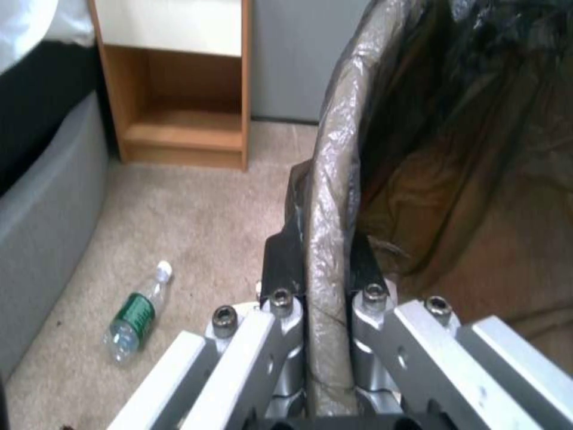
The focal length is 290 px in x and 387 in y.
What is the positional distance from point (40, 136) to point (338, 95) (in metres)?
0.665

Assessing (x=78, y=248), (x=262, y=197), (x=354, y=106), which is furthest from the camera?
(x=262, y=197)

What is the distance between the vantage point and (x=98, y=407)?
473 millimetres

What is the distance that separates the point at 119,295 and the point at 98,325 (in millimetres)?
70

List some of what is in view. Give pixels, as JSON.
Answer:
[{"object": "clear bottle", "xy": [136, 314]}]

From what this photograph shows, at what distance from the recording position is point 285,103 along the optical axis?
118.5cm

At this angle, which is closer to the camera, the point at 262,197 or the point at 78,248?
the point at 78,248

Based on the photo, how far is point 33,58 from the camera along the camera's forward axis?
535mm

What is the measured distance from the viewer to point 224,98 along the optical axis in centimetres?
116.9

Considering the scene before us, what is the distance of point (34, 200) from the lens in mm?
485

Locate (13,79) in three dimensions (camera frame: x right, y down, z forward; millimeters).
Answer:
(-442, -169, 465)

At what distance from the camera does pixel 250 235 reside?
782mm

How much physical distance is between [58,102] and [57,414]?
0.488 metres

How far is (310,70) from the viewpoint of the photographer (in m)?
1.117

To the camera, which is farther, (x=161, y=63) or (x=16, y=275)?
(x=161, y=63)

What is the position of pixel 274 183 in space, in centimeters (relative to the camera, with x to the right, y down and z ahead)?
(-3.3, -8.6, 94.6)

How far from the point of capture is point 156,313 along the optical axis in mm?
591

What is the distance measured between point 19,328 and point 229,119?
2.476 feet
